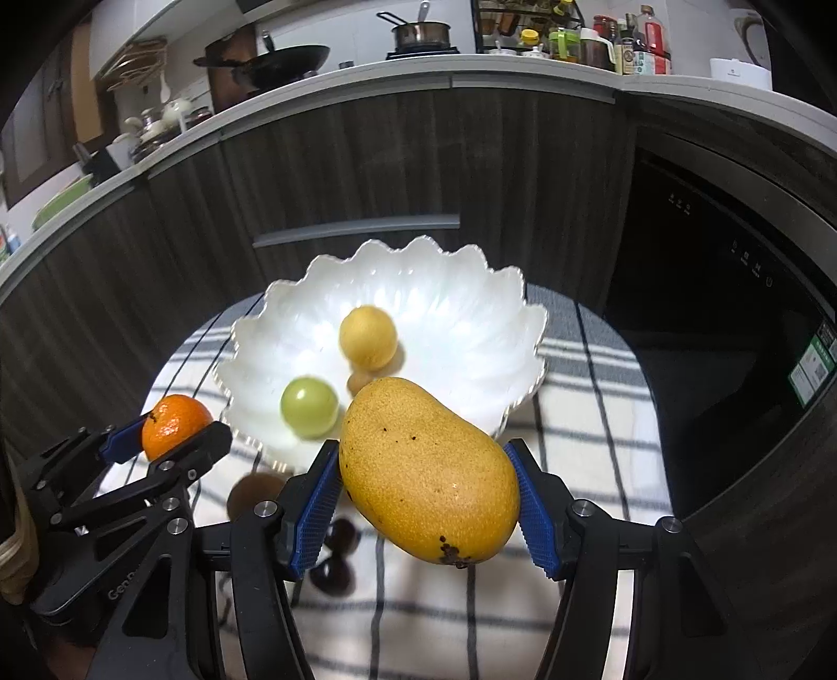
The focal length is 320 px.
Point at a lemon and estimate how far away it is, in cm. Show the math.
Location: (367, 331)
Opposite edges: (346, 315), (390, 359)
Apparent span = √((390 − 346)² + (359 − 315)²) = 62 px
Actual span ≈ 5.6 cm
Distance = focal length × actual span / apparent span = 320 × 5.6 / 62 = 28.9 cm
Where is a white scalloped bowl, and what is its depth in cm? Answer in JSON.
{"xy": [469, 331], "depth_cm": 31.9}
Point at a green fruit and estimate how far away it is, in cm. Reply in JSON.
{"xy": [309, 405], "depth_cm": 23.0}
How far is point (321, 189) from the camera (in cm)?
68.4
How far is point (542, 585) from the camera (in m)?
0.16
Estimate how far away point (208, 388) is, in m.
0.32
